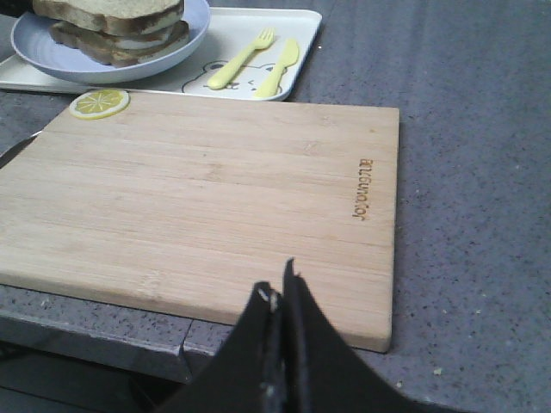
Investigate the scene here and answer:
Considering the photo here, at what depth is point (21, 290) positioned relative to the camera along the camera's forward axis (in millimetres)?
284

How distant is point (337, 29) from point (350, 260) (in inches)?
16.90

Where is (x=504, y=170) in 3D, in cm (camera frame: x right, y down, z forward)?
(18.8, -2.1, 34.6)

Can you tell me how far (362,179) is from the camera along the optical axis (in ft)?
1.059

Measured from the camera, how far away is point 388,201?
0.992ft

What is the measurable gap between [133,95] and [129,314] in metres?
0.259

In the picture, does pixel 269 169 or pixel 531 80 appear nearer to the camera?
pixel 269 169

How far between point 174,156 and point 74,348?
0.539 feet

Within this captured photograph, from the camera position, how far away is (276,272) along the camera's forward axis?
262 millimetres

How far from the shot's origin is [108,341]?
0.254 metres

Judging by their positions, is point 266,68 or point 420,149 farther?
point 266,68

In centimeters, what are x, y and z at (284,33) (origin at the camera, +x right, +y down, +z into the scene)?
(1.6, -22.5, 58.5)

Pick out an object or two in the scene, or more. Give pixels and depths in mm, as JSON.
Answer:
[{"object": "cutting board", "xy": [206, 198], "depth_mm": 318}]

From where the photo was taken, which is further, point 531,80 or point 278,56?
point 278,56

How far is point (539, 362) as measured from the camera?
0.227 meters

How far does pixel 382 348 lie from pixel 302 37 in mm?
450

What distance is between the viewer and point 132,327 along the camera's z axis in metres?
0.257

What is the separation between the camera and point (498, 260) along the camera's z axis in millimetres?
279
